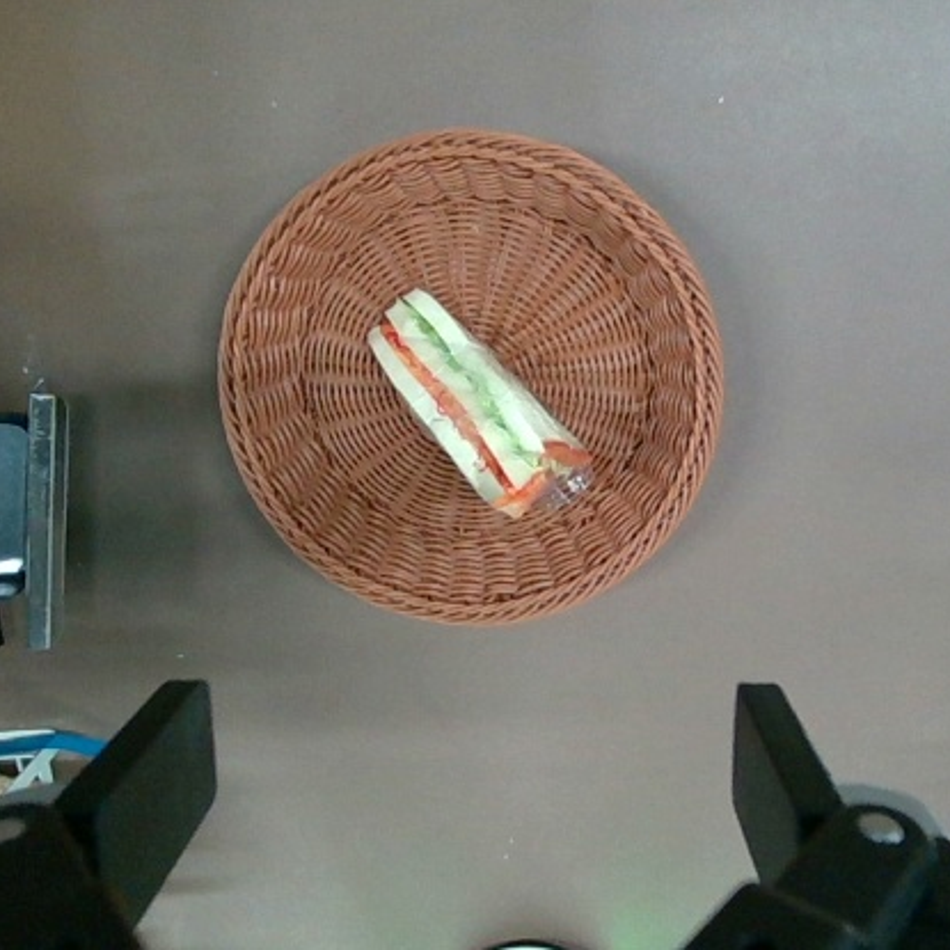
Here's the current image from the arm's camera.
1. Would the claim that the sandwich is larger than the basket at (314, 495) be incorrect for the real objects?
Yes
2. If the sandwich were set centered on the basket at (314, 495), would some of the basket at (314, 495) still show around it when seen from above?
Yes
